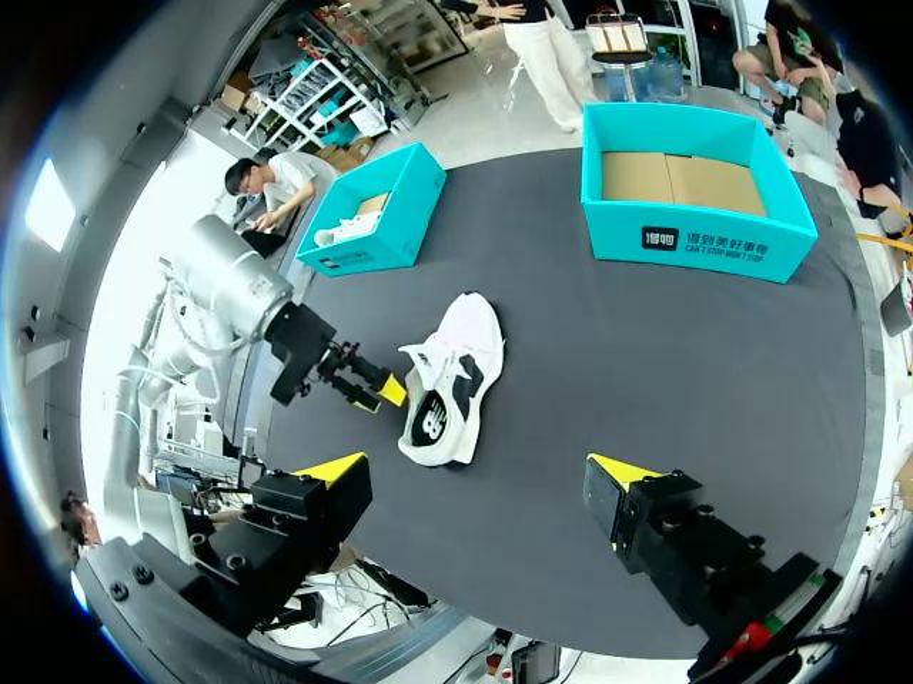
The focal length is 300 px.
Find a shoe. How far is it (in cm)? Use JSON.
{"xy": [458, 362], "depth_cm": 44.0}
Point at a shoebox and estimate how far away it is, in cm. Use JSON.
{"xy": [689, 185], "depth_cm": 40.6}
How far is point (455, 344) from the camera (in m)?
0.458
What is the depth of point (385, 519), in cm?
50.4
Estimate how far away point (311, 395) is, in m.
0.711
